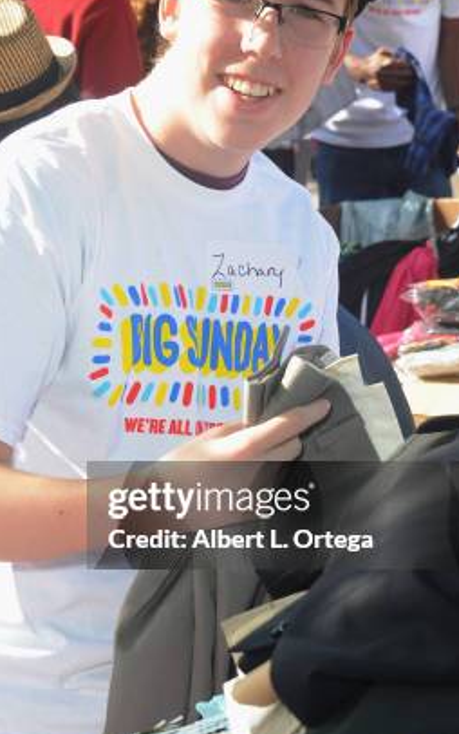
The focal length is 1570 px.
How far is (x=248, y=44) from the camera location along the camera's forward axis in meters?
1.62

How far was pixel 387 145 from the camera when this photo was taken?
210 inches

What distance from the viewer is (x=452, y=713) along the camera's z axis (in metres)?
1.13

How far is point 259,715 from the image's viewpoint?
1.25 m

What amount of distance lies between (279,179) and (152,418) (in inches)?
14.6

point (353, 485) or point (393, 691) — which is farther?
point (353, 485)

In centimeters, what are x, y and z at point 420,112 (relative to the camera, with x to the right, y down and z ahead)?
(64, -86, 529)

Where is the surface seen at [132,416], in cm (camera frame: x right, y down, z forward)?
(-10, 5, 164)

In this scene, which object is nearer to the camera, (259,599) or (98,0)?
(259,599)

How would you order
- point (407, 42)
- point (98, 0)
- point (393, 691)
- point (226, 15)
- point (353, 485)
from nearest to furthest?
point (393, 691)
point (353, 485)
point (226, 15)
point (98, 0)
point (407, 42)

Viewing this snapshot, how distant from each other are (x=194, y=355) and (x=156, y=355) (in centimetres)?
4

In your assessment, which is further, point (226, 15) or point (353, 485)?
point (226, 15)

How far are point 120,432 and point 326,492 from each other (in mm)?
319

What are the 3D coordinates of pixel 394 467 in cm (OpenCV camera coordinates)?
(14, 8, 130)

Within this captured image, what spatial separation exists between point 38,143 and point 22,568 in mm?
444

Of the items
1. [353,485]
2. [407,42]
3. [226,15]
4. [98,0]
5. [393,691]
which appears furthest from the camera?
[407,42]

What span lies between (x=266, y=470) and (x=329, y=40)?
57 centimetres

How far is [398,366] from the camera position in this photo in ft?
11.3

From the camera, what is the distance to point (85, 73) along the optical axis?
4109mm

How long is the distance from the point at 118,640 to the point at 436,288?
7.58 feet

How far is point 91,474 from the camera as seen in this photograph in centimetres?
162

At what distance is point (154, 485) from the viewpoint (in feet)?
4.42

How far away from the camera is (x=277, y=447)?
133cm
